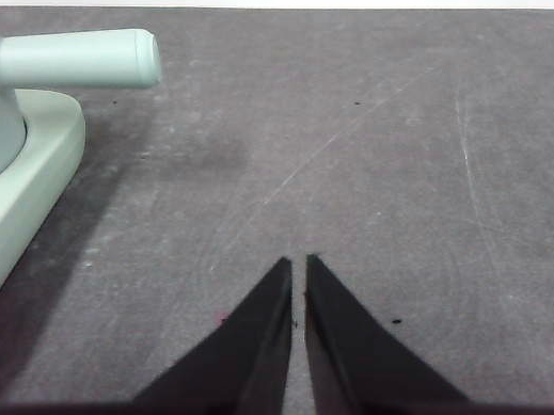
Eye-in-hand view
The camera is 21.0 cm above the work surface.
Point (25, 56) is 11.3 cm above the work surface.
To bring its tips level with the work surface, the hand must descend 11.6 cm.
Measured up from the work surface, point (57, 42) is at 11.7 cm.
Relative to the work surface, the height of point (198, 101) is 0.0 cm.
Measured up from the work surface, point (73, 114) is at 5.4 cm.
